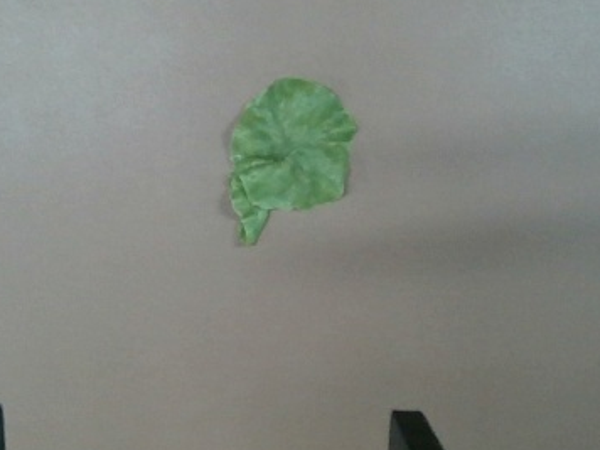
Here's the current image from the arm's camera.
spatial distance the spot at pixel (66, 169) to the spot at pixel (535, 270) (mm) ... 425
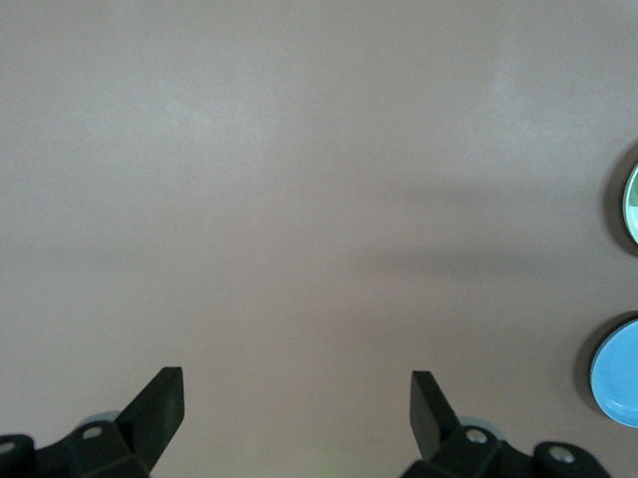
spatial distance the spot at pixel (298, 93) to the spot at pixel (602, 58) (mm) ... 416
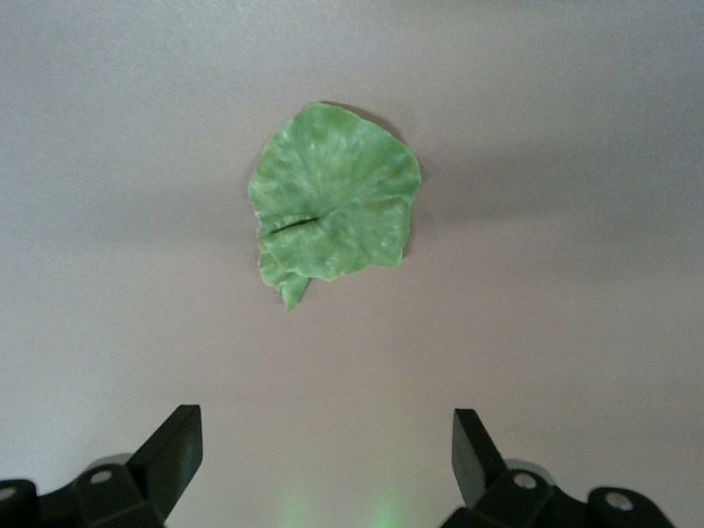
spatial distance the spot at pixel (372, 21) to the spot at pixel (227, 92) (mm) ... 89
